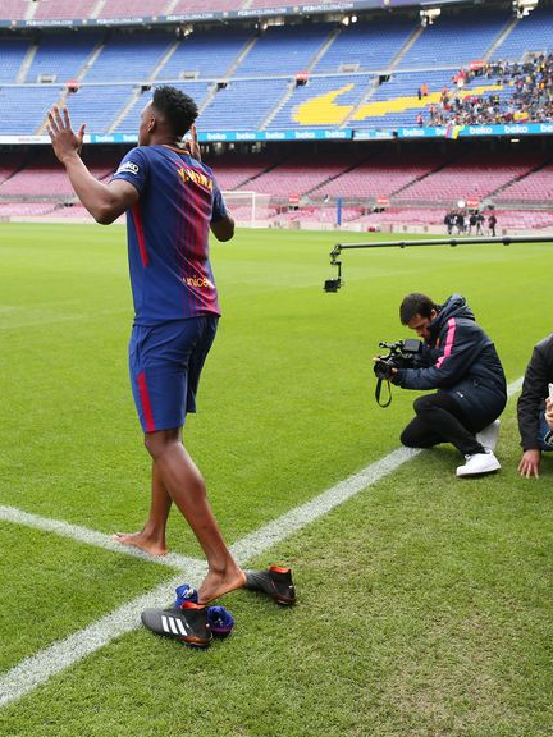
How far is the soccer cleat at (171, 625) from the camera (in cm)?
318.9
